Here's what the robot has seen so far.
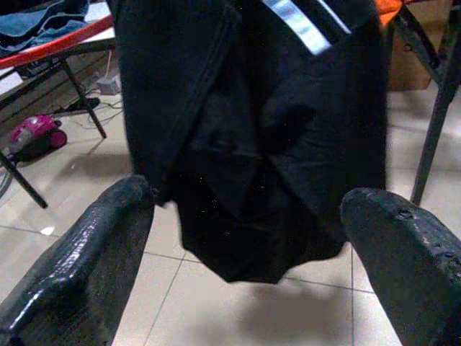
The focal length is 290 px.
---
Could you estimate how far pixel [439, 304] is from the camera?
Roughly 0.061 m.

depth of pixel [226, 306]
Roughly 0.836 m.

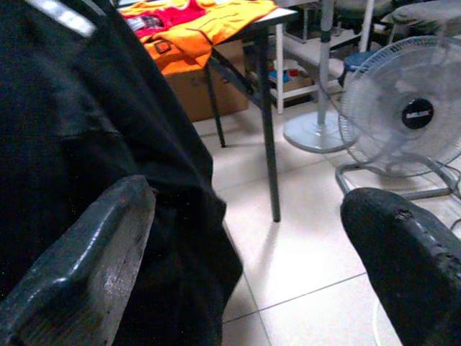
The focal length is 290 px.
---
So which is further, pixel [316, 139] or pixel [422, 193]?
Pixel [316, 139].

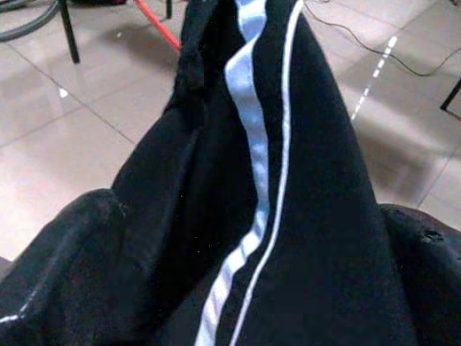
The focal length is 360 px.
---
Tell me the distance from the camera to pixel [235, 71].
Roughly 0.115 m.

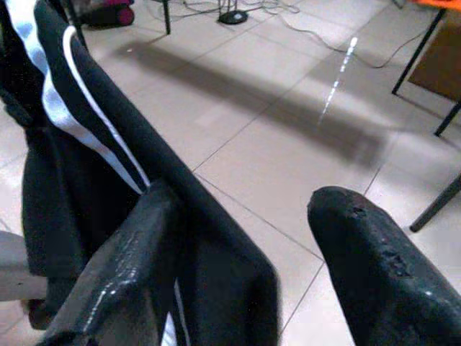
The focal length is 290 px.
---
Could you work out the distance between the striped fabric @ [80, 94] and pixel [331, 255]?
Roughly 0.105 m.

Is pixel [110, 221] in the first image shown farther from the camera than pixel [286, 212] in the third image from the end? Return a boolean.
False

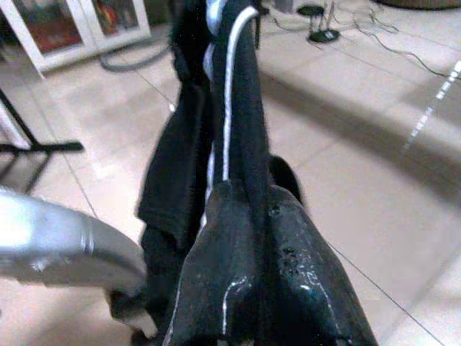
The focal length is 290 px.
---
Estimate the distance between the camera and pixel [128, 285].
Roughly 0.472 m.

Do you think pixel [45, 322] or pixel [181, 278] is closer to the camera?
Pixel [181, 278].

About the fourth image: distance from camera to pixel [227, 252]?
Roughly 0.093 m.

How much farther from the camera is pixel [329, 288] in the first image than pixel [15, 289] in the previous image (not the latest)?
0.401 m.

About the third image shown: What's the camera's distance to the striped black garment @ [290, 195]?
Roughly 0.097 m.

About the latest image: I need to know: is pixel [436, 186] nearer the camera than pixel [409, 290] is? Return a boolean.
False

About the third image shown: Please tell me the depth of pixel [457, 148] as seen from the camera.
Roughly 1.253 m.

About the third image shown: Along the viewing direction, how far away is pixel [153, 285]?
Roughly 0.129 m.

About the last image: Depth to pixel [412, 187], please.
Roughly 1.005 m.

